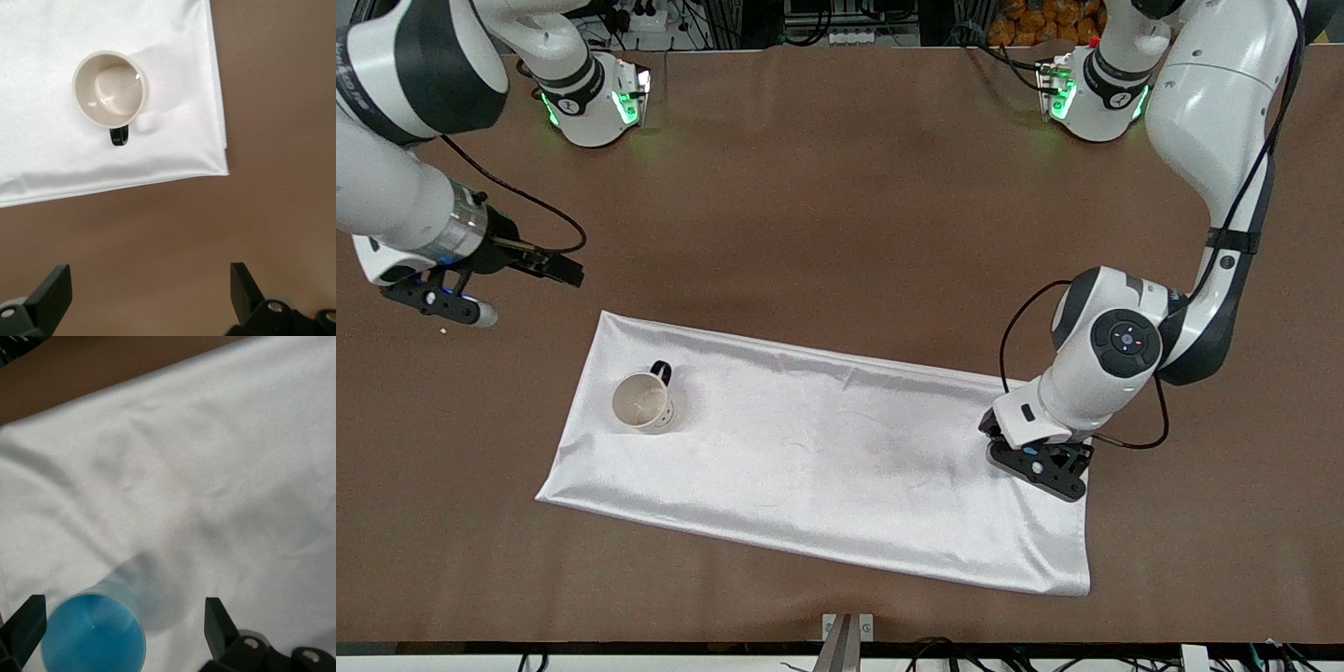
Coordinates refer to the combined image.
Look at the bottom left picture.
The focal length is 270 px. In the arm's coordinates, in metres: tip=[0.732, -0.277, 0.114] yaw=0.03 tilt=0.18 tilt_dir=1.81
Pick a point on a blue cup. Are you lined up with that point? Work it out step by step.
Blue cup: at (93, 635)
Spot straight below the gripper: (137, 577)
Offset right in the image ≈ -0.044 m
Offset up in the image ≈ -0.053 m
Image right, in the arm's axes = (cos(yaw), sin(yaw)) = (cos(0.03), sin(0.03)) = (1.000, 0.030)
Image up, in the arm's axes = (-sin(yaw), cos(yaw)) = (-0.030, 1.000)
Move = offset right × image right + offset up × image up = -0.044 × (1.000, 0.030) + (-0.053) × (-0.030, 1.000) = (-0.042, -0.054) m
Target = tip + move = (0.732, -0.277) + (-0.042, -0.054) = (0.690, -0.331) m
Length of the move = √((-0.042)² + (-0.054)²) = 0.068 m
Lined up (within 0.02 m)? 0.068 ≥ 0.02, so no
